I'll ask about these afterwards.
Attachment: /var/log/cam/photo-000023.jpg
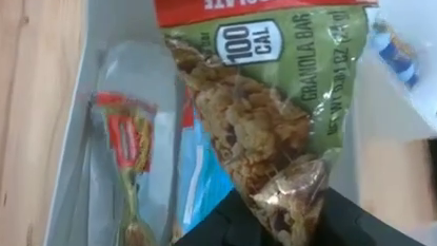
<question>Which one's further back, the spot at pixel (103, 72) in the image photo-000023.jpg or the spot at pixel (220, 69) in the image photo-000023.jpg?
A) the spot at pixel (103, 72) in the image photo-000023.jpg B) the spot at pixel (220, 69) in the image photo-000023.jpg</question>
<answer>A</answer>
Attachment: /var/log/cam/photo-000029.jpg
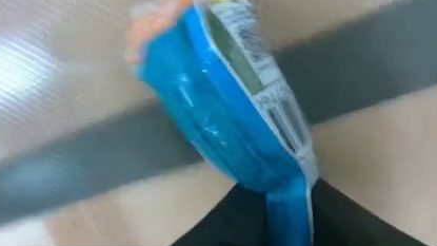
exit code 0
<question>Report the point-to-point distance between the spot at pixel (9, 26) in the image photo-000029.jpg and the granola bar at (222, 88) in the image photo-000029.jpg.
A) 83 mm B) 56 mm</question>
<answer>A</answer>
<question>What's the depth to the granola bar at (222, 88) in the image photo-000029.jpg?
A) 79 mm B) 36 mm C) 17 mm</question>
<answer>A</answer>
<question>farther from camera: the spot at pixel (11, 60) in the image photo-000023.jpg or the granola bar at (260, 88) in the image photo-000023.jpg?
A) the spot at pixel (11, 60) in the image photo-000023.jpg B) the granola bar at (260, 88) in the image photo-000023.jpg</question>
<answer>A</answer>
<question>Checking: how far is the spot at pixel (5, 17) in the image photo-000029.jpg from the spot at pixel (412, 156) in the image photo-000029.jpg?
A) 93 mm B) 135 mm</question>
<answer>B</answer>
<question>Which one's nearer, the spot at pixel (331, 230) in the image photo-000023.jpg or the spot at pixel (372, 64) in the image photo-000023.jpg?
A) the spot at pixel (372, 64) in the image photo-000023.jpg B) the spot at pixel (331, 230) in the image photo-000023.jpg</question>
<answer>B</answer>
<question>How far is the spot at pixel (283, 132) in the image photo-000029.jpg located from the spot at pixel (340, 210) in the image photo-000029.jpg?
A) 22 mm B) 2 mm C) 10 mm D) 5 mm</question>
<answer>A</answer>
